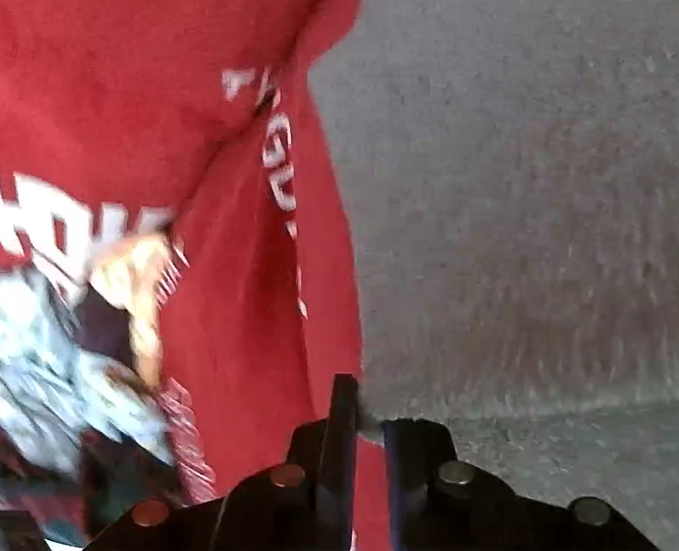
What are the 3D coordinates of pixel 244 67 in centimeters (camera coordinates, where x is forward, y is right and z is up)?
(26.0, -6.2, 13.2)

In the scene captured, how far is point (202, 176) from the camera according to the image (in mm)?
376

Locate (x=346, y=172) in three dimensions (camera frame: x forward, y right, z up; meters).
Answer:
(0.153, 0.002, 0.036)

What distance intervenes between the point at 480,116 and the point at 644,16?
4.8cm

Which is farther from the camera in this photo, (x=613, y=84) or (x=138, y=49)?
(x=138, y=49)

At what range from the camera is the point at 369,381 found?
5.58 inches

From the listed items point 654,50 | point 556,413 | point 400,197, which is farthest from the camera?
point 400,197

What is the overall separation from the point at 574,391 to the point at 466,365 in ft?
0.10

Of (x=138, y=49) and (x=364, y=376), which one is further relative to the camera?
(x=138, y=49)

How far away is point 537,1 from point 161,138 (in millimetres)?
298

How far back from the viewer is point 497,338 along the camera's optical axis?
0.324 feet

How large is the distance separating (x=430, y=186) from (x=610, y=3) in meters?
0.07

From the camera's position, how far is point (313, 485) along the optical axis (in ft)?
0.25

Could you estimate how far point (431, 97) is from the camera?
115 millimetres

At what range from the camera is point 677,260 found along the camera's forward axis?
6.3 centimetres

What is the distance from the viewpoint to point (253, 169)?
0.30 metres

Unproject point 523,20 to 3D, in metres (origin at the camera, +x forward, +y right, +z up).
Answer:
(0.087, 0.042, 0.060)

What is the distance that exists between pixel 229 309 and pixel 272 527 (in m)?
0.28

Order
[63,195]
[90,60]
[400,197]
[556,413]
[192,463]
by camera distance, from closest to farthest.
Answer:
1. [556,413]
2. [400,197]
3. [90,60]
4. [63,195]
5. [192,463]

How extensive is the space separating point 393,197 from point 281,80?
0.539ft

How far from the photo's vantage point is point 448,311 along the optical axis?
0.370 feet

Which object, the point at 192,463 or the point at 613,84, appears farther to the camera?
the point at 192,463

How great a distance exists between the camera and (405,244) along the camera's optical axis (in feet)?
0.42
